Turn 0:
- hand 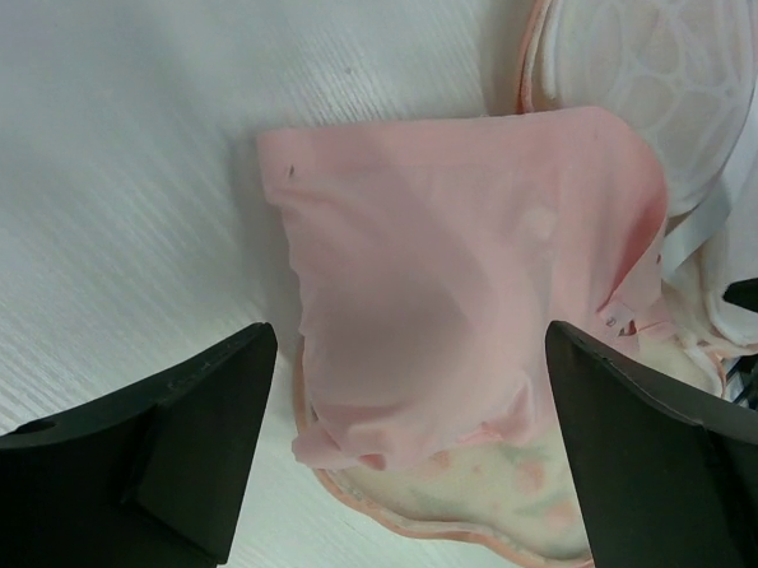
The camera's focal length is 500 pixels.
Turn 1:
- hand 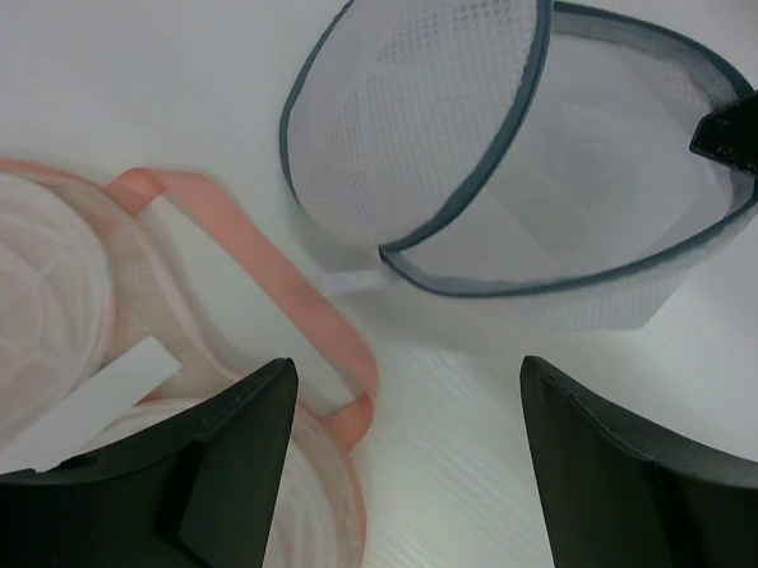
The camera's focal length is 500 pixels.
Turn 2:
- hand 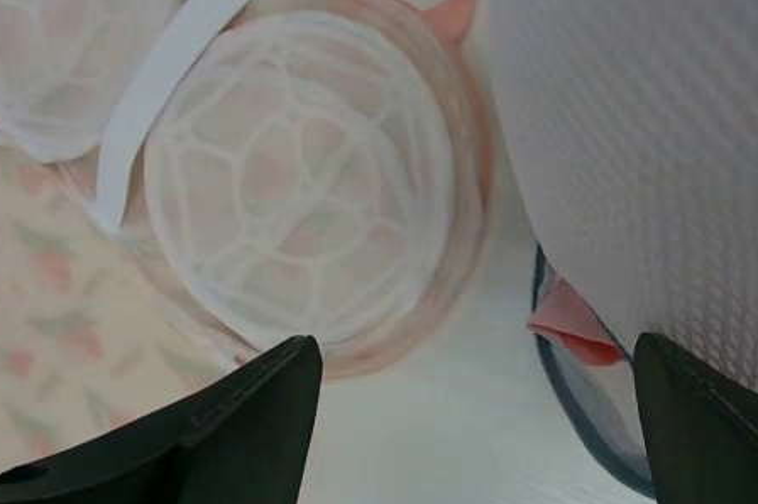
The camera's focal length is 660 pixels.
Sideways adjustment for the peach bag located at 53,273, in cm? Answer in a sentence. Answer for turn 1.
The TCP must translate sideways to align with the peach bag located at 53,273, by 18cm to the left.

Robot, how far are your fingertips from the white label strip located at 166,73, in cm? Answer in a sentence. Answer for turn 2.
Measured at the fingertips, my distance to the white label strip located at 166,73 is 23cm.

